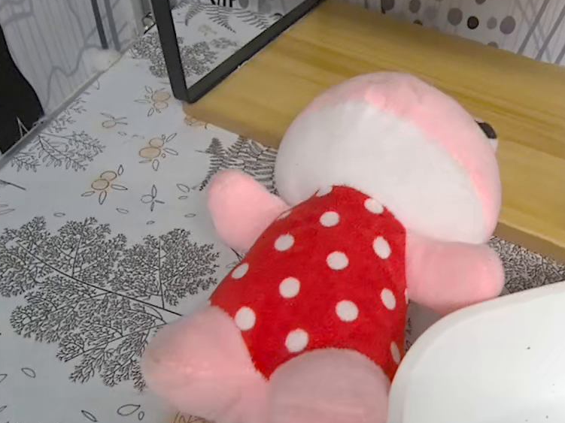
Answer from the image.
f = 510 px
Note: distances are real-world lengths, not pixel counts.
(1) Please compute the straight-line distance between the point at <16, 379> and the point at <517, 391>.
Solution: The distance separating the point at <16, 379> and the point at <517, 391> is roughly 21.3 cm.
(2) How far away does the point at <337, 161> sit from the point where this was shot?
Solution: The range from the camera to the point at <337, 161> is 21.9 cm.
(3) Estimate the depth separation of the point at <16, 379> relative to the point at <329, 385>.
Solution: The range offset of the point at <16, 379> beyond the point at <329, 385> is 8.2 cm.
